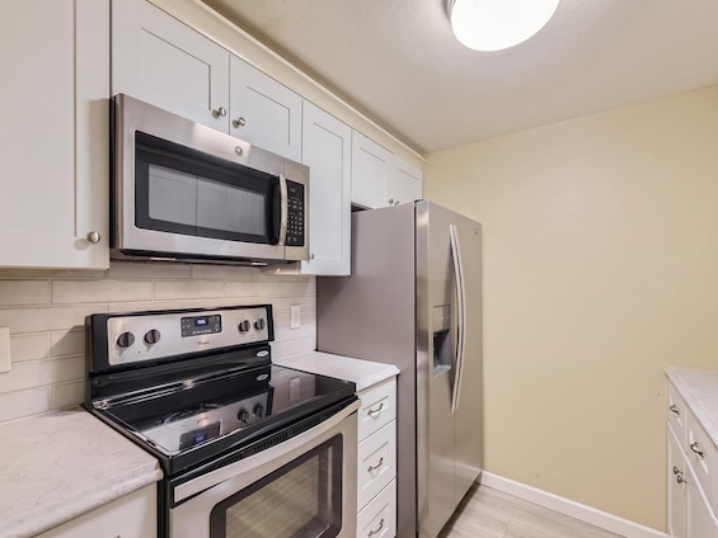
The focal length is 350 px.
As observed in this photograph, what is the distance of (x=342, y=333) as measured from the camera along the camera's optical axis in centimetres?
197

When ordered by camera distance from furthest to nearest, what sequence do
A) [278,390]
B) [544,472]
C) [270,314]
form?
[544,472] > [270,314] > [278,390]

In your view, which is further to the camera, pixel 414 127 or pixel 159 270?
pixel 414 127

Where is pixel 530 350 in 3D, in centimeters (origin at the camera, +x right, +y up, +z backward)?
(111, -53, -218)

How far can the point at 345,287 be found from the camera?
6.44ft

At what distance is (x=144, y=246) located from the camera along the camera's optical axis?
1.03 meters

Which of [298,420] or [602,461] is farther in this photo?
[602,461]

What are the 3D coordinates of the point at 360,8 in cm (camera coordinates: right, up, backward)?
(1, 97, -132)

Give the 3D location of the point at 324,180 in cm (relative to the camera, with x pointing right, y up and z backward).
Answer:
(-17, 44, -175)

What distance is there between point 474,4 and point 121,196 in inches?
49.5

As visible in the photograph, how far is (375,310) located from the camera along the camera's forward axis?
1.83 metres

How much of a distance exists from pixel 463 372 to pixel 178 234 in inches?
64.3

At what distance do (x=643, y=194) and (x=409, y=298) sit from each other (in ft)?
4.67

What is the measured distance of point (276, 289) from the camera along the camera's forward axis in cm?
189

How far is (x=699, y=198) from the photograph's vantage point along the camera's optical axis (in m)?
1.71

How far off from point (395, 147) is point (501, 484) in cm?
235

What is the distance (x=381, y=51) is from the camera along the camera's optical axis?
155 cm

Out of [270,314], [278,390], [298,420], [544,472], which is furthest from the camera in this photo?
[544,472]

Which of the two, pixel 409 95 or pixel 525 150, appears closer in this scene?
pixel 409 95

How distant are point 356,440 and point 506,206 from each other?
69.2 inches

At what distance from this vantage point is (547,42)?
1.43 meters

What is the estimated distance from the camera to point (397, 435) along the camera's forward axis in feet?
5.73

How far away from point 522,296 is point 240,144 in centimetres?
188
